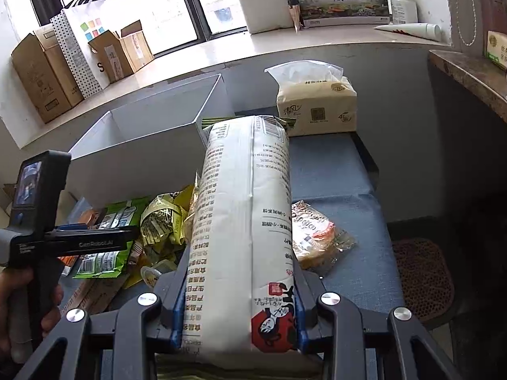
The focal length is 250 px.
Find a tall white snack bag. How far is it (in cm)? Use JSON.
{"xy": [240, 305], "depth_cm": 7.6}
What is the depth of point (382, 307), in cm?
18.5
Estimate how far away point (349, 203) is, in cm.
28.5
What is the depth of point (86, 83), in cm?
78.5
